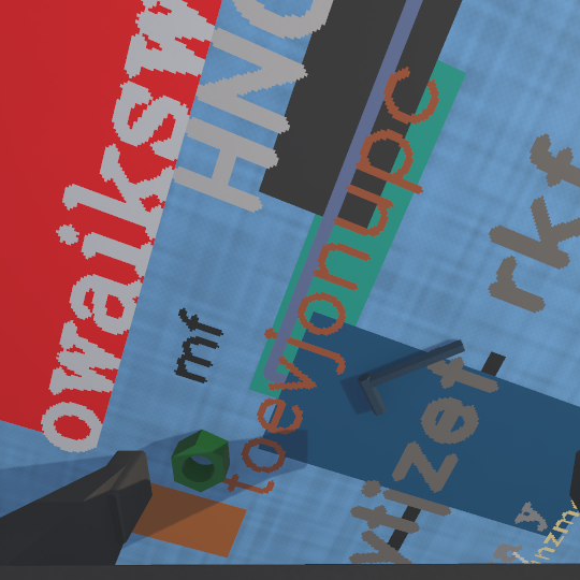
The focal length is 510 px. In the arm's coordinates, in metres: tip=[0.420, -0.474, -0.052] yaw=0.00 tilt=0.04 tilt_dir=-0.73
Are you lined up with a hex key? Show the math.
Hex key: at (403, 370)
Spot straight below the gripper: (357, 386)
Gap right in the image ≈ 0.014 m
Gap up in the image ≈ 0.008 m
Image right, in the arm's axes = (cos(yaw), sin(yaw)) = (cos(0.00), sin(0.00)) = (1.000, 0.000)
Image up, in the arm's axes = (-sin(yaw), cos(yaw)) = (0.000, 1.000)
Move = gap right × image right + gap up × image up = 0.014 × (1.000, 0.000) + 0.008 × (0.000, 1.000) = (0.014, 0.008) m
Goal = tip + move = (0.420, -0.474) + (0.014, 0.008) = (0.434, -0.466) m
Length of the move = √(0.014² + 0.008²) = 0.016 m
Lined up (within 0.02 m)? 0.016 < 0.02, so yes
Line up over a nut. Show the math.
Nut: at (197, 470)
Spot straight below the gripper: (357, 386)
Gap right in the image ≈ -0.054 m
Gap up in the image ≈ -0.028 m
Image right, in the arm's axes = (cos(yaw), sin(yaw)) = (cos(0.00), sin(0.00)) = (1.000, 0.000)
Image up, in the arm's axes = (-sin(yaw), cos(yaw)) = (0.000, 1.000)
Move = gap right × image right + gap up × image up = -0.054 × (1.000, 0.000) + (-0.028) × (0.000, 1.000) = (-0.054, -0.028) m
Goal = tip + move = (0.420, -0.474) + (-0.054, -0.028) = (0.366, -0.502) m
Length of the move = √((-0.054)² + (-0.028)²) = 0.061 m
Lined up to begin with (within 0.02 m)? 0.061 ≥ 0.02, so no
